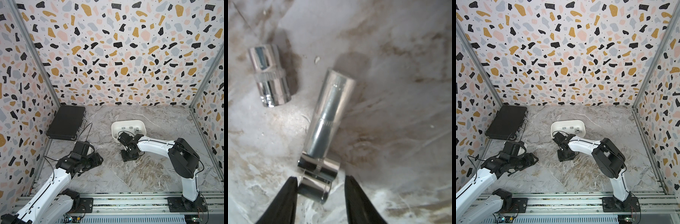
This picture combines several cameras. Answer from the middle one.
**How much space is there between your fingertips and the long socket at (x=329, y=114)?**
5.6 centimeters

